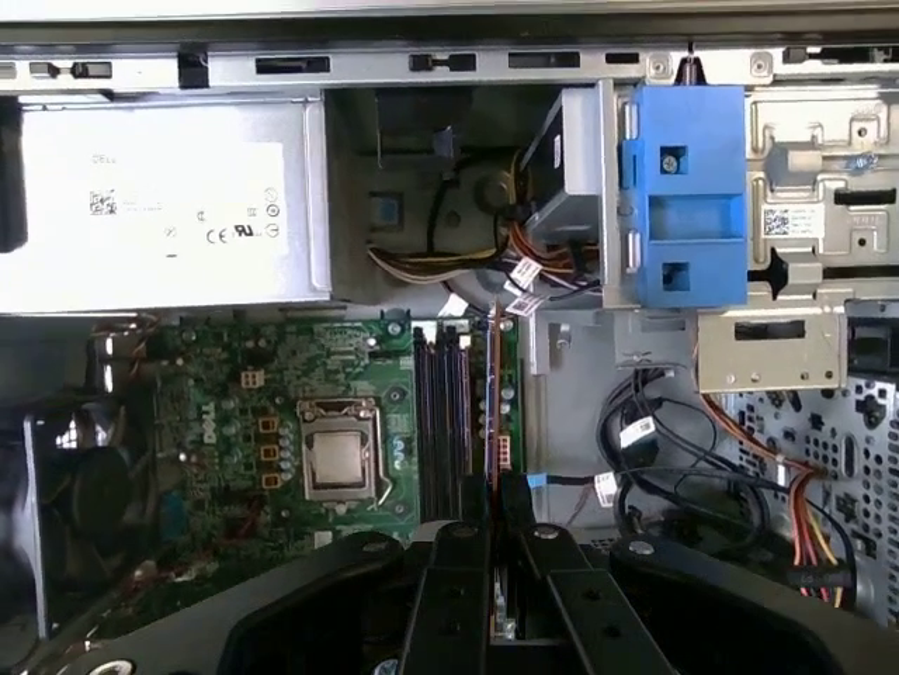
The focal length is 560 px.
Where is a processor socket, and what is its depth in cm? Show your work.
Location: (342, 428)
Endpoints: (337, 400), (341, 499)
Size in the image = √((341 - 337)² + (499 - 400)²) = 99 px
Physical size ≈ 6.5 cm
Distance = focal length · physical size / size in the image = 560 · 6.5 / 99 = 36.8 cm
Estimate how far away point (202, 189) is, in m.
0.21
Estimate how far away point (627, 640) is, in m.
0.08
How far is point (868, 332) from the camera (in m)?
0.23
